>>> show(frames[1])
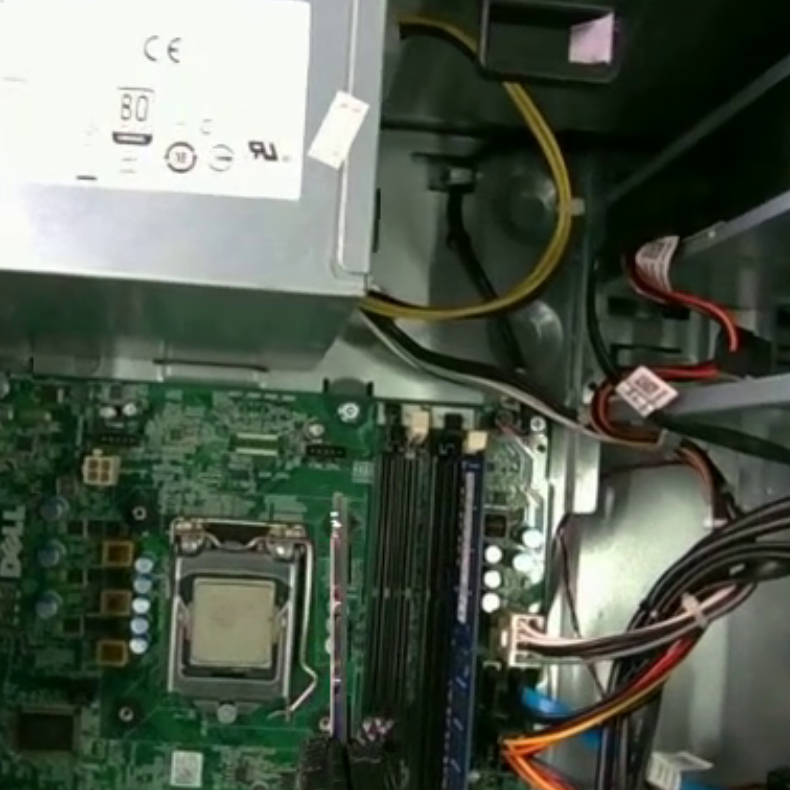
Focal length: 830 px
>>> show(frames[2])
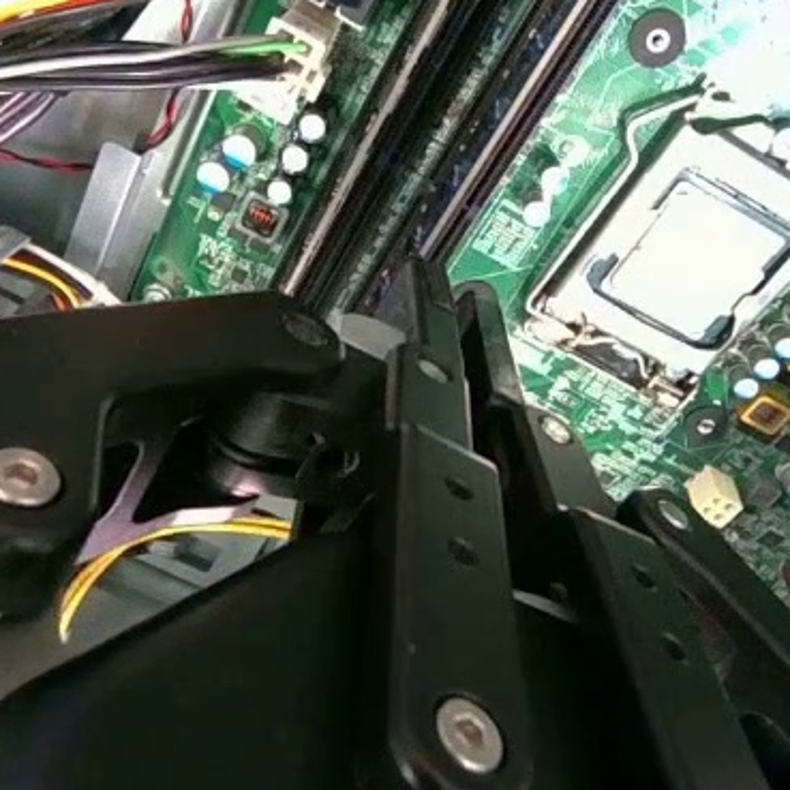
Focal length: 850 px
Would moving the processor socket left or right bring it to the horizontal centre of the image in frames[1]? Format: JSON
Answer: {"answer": "right"}
